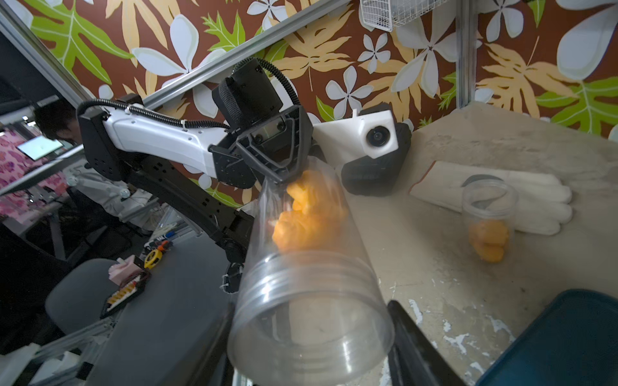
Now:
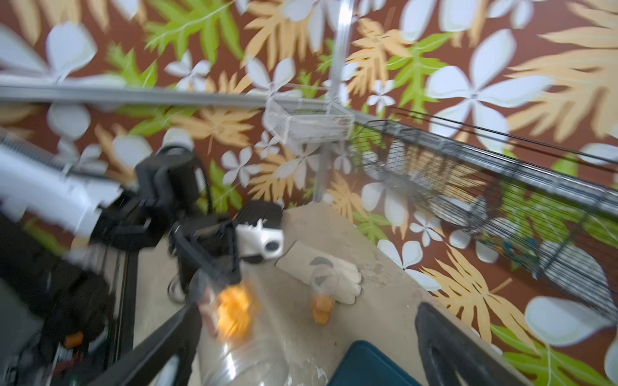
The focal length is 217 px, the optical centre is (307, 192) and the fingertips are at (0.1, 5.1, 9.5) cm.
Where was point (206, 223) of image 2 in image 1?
[270, 121]
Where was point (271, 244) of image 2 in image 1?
[375, 135]
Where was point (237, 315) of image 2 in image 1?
[296, 220]
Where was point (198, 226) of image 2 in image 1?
[260, 126]
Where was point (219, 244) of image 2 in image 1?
[284, 143]
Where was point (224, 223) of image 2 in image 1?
[286, 112]
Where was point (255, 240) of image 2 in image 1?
[348, 135]
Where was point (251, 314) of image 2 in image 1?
[324, 220]
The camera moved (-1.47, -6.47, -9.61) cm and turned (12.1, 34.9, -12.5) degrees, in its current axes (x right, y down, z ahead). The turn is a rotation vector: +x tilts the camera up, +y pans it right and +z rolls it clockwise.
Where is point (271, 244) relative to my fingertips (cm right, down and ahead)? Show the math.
Match in image 1: (375, 135)
Lens distortion: small, but non-square pixels can throw off triangulation
Depth ≈ 32.3 cm
Right of the camera ≈ -5.3 cm
Down from the camera ≈ 7.3 cm
Offset = (right, down, depth) − fingertips = (-5.3, 7.3, 32.3) − (0.1, 5.1, 9.5) = (-5.4, 2.2, 22.8) cm
Between the fingers? no
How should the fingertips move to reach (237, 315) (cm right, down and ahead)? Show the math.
Match in image 1: (296, 220)
Lens distortion: small
With the camera's turn undone = (296, 220) rotated by (-12.1, -34.9, 12.5) degrees = (118, 263)
Parallax in x = 118 − 237 = -119 px
Pixels from centre = 118 − 307 = -189 px
Depth = (focal length × move right − pixels from centre × move ahead) / parallax = (217 × (-1.47) − (-189) × (-9.61)) / (-119) = (-318.99 − 1816.29) / (-119) = -2135.28 / (-119) = 17.9 cm
Right of the camera ≈ -5.8 cm
Down from the camera ≈ 9.5 cm
Offset = (right, down, depth) − fingertips = (-5.8, 9.5, 17.9) − (0.1, 5.1, 9.5) = (-5.9, 4.4, 8.4) cm
Between the fingers? no
